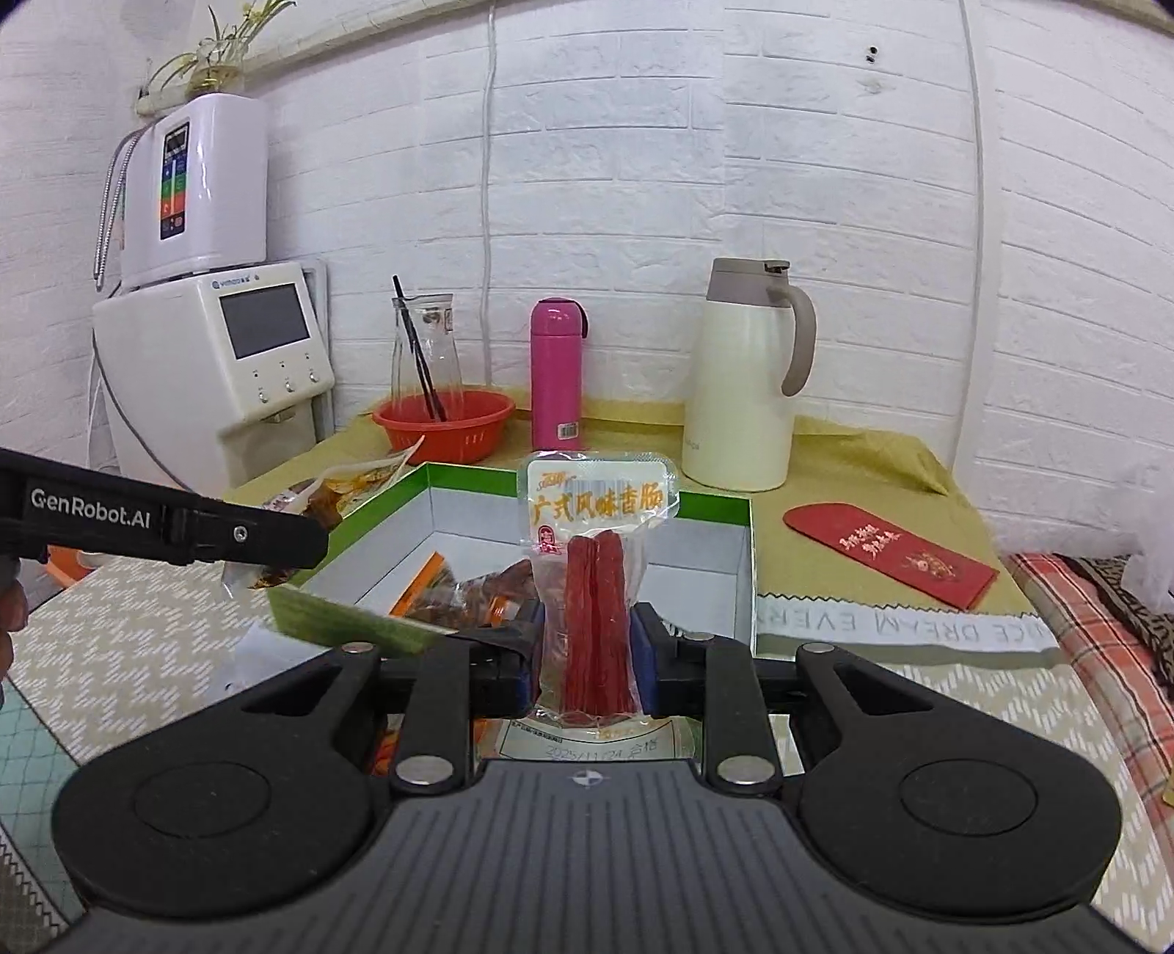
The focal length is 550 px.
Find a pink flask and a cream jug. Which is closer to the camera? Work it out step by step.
Pink flask: at (558, 376), depth ~ 65.8 cm
Cream jug: at (741, 381), depth ~ 57.0 cm
Comparison: 57.0 < 65.8
Answer: cream jug
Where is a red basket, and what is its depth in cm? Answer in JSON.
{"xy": [443, 431], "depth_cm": 61.7}
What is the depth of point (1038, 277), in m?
0.512
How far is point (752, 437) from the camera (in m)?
0.585
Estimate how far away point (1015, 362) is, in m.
0.563
